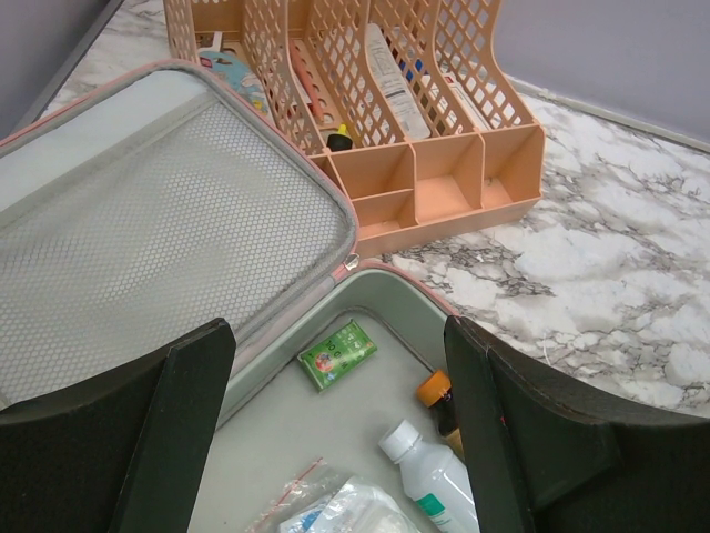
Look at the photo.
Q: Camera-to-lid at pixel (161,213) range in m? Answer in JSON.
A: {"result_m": 0.296}
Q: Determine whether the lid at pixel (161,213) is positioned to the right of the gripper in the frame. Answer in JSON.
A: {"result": false}
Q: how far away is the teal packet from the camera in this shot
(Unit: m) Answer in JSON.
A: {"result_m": 0.350}
